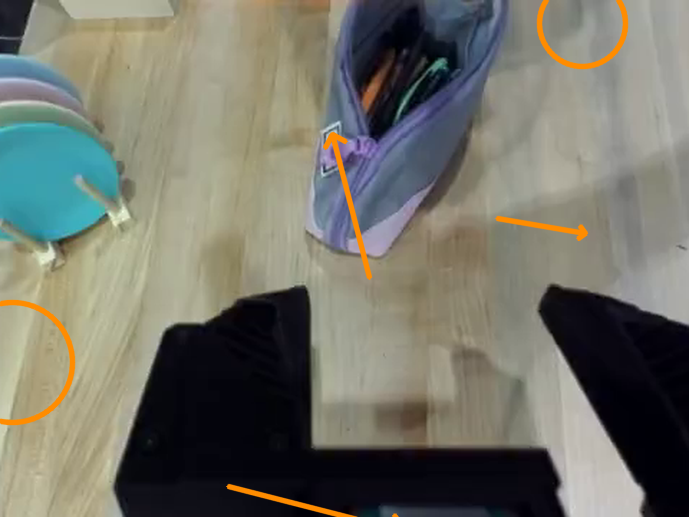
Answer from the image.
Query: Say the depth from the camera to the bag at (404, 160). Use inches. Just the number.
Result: 14.3
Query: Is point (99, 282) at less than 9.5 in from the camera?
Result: Nope.
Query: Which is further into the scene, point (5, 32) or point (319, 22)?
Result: point (5, 32)
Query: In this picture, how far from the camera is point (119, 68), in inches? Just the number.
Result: 19.5
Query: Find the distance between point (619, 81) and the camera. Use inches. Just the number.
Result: 18.0
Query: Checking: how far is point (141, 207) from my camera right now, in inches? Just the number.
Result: 17.4
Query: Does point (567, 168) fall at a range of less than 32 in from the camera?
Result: Yep.
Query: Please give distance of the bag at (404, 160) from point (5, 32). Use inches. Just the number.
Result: 71.7
